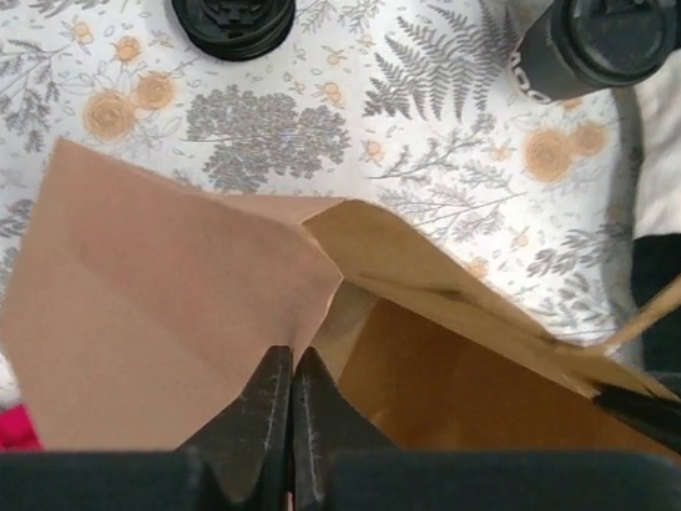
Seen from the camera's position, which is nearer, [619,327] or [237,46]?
[237,46]

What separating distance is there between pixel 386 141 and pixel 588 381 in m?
0.355

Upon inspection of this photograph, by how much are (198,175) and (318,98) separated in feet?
0.383

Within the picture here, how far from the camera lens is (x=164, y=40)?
503 millimetres

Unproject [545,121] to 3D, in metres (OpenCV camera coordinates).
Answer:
(0.177, -0.115, 0.561)

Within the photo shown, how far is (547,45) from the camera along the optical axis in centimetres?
46.5

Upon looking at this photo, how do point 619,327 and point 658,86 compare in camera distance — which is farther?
point 619,327

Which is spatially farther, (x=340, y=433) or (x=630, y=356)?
(x=630, y=356)

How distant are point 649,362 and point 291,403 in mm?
510

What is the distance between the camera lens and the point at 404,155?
0.537m

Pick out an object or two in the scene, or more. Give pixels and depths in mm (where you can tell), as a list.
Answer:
- paper bag (166, 293)
- bench (297, 130): 521 mm

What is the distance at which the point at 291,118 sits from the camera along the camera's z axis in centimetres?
52.0

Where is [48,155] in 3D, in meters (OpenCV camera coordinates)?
(-0.228, -0.078, 0.483)

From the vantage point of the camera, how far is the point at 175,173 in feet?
1.646

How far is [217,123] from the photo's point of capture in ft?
1.669

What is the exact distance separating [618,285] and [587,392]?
0.395 metres

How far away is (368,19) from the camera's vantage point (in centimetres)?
53.4

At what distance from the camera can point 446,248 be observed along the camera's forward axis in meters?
0.542
